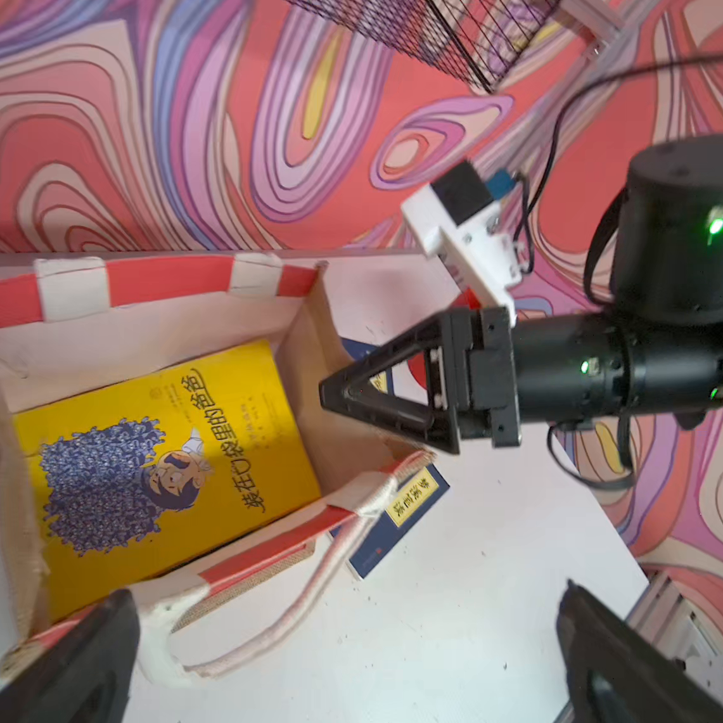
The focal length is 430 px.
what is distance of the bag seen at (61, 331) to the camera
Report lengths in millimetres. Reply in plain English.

Around 268 millimeters.

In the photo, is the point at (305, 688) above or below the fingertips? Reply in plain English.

The point at (305, 688) appears below the fingertips in the photo.

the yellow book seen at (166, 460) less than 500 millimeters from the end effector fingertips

yes

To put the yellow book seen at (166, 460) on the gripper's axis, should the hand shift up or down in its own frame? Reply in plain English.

Go down.

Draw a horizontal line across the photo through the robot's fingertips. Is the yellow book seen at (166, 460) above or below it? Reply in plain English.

In the photo, the yellow book seen at (166, 460) is above the robot's fingertips.

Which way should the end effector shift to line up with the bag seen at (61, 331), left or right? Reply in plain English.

Left for the bag seen at (61, 331).

